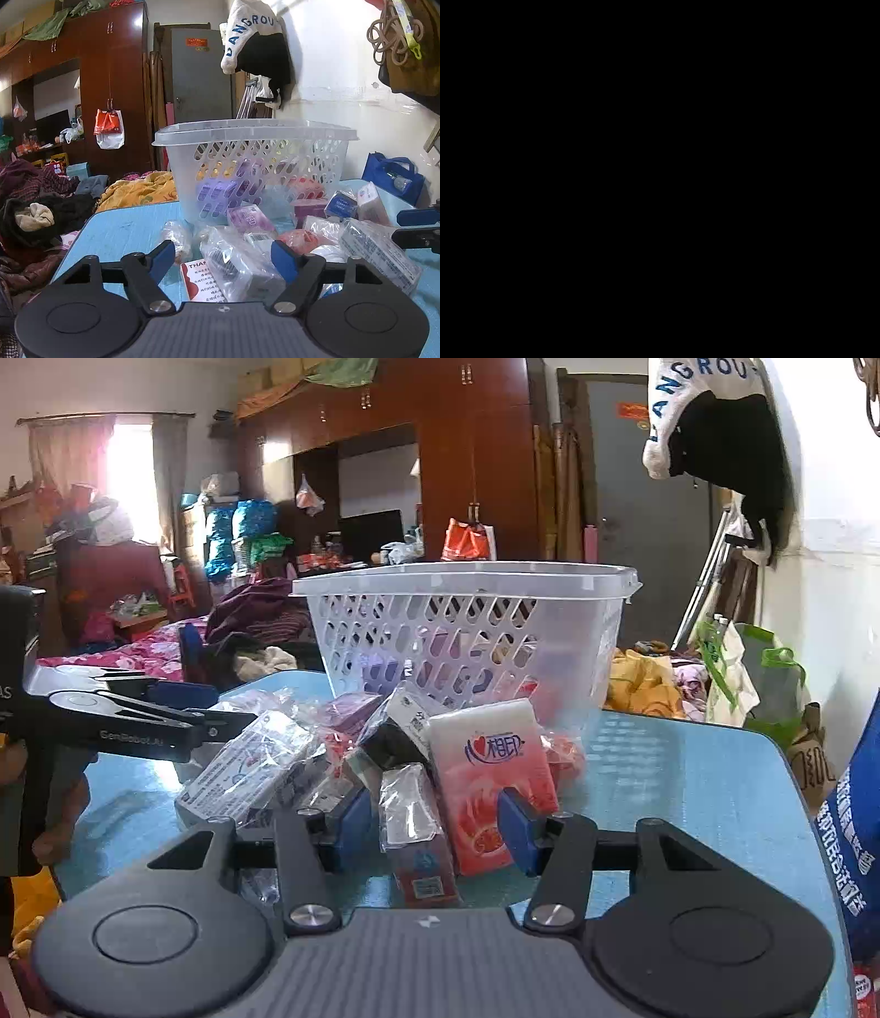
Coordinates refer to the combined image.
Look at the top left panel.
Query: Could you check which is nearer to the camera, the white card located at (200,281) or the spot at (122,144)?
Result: The white card located at (200,281).
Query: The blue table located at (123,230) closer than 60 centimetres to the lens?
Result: Yes.
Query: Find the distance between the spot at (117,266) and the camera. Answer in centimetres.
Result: ~8.4 centimetres.
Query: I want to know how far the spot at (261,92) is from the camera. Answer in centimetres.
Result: ~144.3 centimetres.
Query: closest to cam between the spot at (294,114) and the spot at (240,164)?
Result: The spot at (240,164).
